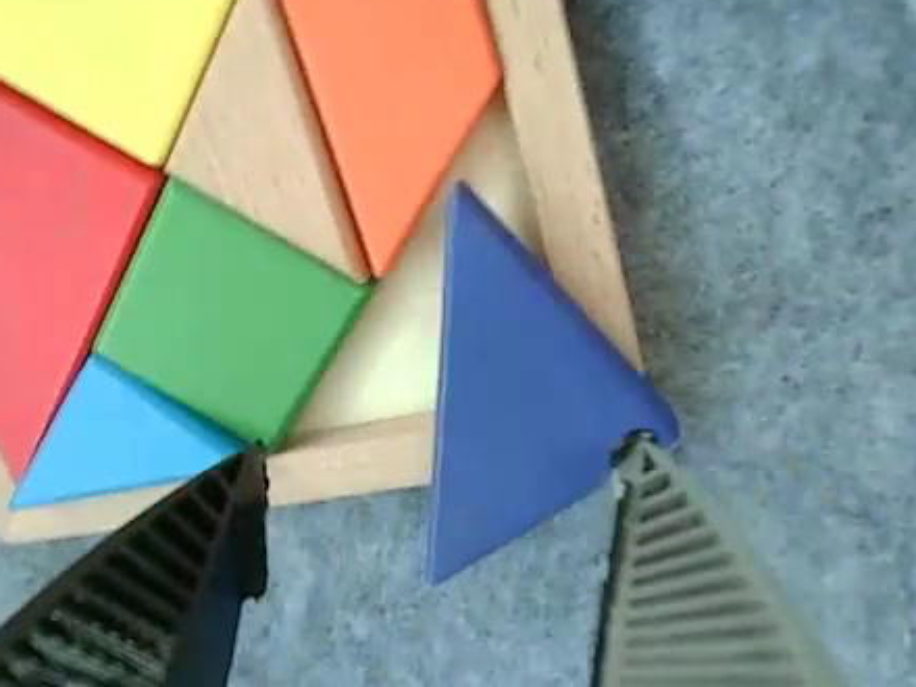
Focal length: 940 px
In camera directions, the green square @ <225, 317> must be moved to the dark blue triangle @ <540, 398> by 0.045 m to the right, 0.012 m down and 0.018 m back.
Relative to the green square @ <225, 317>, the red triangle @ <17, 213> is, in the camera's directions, 0.033 m to the left, 0.016 m up and 0.001 m forward.
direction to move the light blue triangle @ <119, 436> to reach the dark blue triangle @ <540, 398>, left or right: right
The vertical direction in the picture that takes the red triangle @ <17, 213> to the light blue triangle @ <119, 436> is down.
